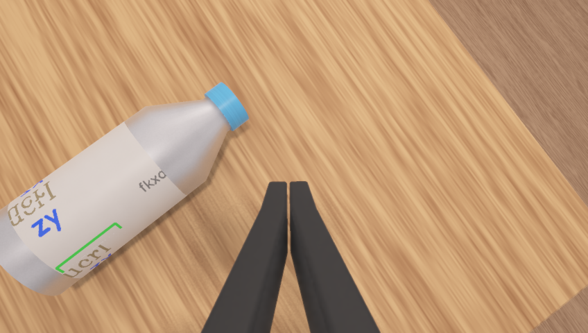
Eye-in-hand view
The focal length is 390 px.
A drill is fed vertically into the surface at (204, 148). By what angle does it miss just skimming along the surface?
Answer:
34 deg
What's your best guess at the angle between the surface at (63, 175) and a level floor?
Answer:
32 deg
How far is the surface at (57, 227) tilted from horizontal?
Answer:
14 deg
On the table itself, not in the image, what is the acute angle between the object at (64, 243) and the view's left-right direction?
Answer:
40 deg
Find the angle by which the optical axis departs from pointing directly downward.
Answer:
13 deg
